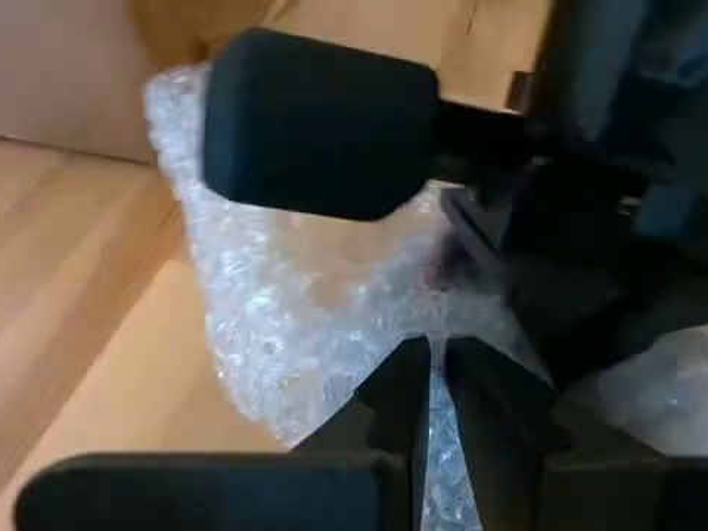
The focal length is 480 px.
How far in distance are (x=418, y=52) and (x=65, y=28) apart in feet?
0.800

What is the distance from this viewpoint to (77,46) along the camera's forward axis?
0.772ft

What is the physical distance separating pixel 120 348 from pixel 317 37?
27.5 cm

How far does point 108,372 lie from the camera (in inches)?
9.00

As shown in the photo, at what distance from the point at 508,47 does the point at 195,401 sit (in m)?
0.359

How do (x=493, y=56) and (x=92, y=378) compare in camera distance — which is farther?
(x=493, y=56)

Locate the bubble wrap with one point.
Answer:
(437,337)

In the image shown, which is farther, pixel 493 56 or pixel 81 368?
pixel 493 56

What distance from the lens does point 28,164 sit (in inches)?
11.47

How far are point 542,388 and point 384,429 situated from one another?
0.093 feet

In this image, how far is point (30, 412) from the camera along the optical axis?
0.714ft

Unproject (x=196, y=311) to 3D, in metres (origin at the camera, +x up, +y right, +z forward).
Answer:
(-0.023, -0.078, 0.247)

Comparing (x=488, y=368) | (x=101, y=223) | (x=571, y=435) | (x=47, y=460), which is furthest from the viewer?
(x=101, y=223)

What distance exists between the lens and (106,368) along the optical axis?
0.752ft

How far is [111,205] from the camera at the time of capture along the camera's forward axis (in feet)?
0.917

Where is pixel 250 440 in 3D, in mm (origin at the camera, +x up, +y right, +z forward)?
(-77, -45, 215)

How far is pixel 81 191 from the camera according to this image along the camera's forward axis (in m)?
0.284

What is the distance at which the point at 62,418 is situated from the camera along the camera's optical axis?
217mm
